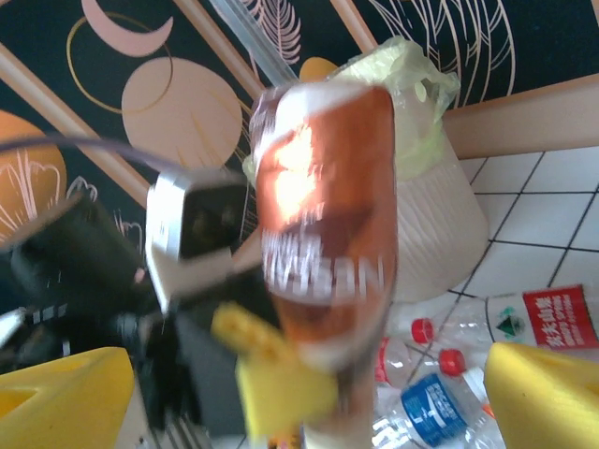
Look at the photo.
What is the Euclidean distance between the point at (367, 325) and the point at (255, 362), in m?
About 0.045 m
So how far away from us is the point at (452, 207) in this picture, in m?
About 0.483 m
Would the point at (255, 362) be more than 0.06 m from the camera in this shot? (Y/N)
Y
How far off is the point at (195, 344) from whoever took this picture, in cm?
About 15.5 cm
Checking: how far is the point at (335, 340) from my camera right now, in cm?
About 13.9 cm
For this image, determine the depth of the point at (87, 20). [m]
About 0.675 m
